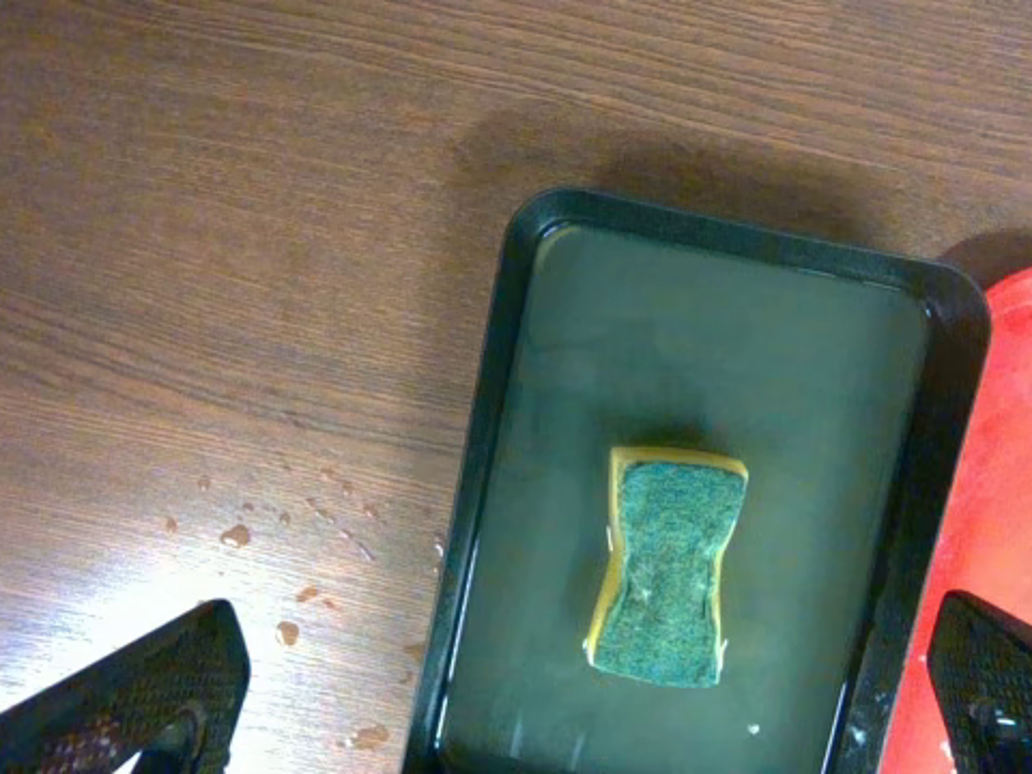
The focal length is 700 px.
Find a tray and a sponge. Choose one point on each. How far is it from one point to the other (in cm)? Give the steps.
Tray: pixel (693, 332), depth ~ 30.5 cm
Sponge: pixel (656, 643), depth ~ 28.7 cm
Difference across the image ~ 13.1 cm
Depth difference = 30.5 - 28.7 = 1.8 cm
Total distance = sqrt(difference across the image**2 + depth difference**2) = sqrt(13.1**2 + 1.8**2) = 13.2 cm
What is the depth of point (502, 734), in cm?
31.9
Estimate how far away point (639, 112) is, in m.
0.305
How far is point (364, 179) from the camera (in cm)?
31.2
